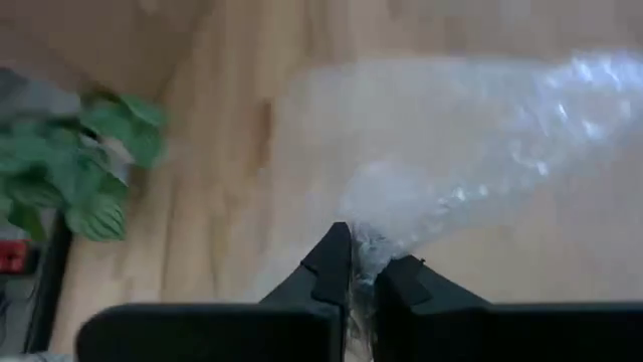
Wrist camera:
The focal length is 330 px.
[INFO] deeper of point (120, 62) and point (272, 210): Point (120, 62).
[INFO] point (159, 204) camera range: 422 millimetres.
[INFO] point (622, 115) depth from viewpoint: 253 millimetres.
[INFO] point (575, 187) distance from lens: 249 millimetres.
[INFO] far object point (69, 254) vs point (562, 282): Point (69, 254).
